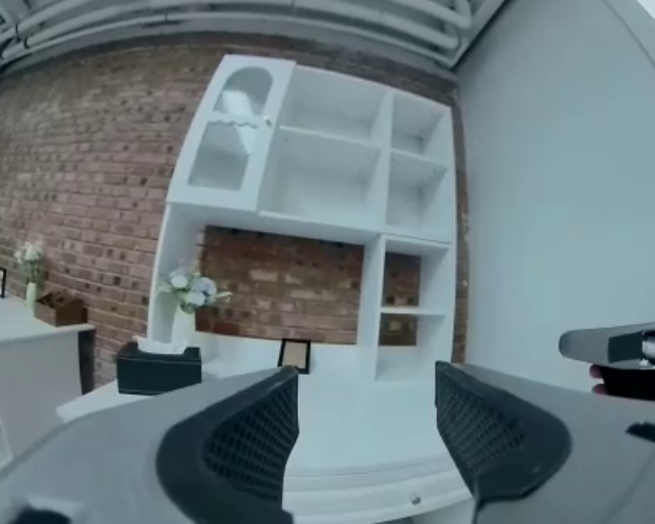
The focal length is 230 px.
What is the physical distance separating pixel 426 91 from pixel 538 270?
1.245 metres

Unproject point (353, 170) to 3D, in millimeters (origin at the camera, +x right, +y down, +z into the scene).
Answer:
(103, -386, 948)

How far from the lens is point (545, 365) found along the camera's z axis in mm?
597

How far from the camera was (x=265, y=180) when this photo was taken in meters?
0.743

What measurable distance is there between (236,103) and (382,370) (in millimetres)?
1075

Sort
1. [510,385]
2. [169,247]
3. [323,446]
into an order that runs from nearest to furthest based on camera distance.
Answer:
[510,385] → [323,446] → [169,247]

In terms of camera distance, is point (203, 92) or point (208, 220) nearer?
point (208, 220)

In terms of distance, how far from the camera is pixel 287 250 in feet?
3.280

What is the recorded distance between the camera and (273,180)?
0.867m

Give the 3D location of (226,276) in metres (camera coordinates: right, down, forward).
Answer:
(-0.419, 0.063, 0.965)

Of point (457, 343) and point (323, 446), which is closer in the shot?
point (323, 446)

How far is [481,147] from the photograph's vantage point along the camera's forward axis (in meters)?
1.031

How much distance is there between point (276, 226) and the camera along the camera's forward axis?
82.8 cm

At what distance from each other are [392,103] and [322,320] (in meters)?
0.949

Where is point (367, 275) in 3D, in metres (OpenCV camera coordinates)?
(0.146, 0.050, 0.862)

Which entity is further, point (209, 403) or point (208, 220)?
point (208, 220)

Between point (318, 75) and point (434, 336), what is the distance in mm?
1138

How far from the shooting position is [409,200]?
1.018m

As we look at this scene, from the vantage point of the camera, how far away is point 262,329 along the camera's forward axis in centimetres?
95.9

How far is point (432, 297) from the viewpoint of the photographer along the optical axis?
34.02 inches

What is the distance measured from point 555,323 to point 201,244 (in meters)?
1.406

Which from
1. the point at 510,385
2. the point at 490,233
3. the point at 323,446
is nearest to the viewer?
the point at 510,385

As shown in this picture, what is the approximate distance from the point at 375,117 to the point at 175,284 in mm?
1038
